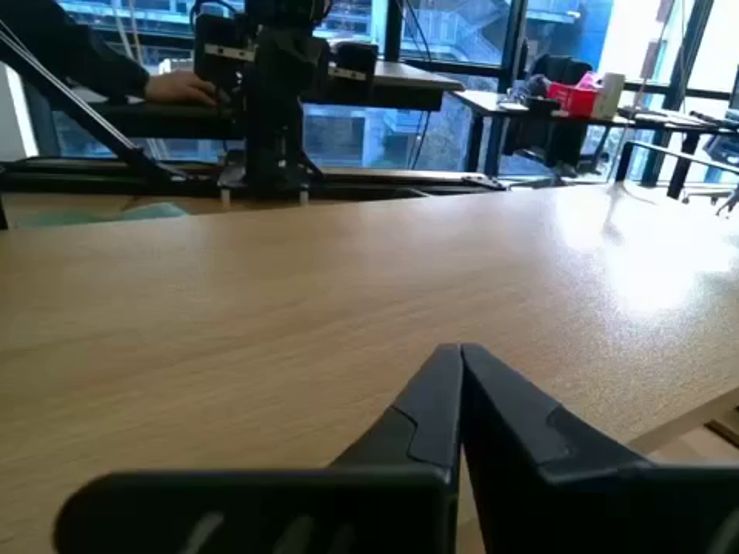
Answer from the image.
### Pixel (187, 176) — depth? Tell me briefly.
Pixel (187, 176) sits about 71.9cm away.

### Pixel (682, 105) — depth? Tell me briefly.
Pixel (682, 105) sits about 369.5cm away.

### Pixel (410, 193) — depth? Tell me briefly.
Pixel (410, 193) sits about 77.9cm away.

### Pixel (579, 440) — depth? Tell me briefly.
Pixel (579, 440) sits about 6.2cm away.

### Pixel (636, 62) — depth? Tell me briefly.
Pixel (636, 62) sits about 353.2cm away.

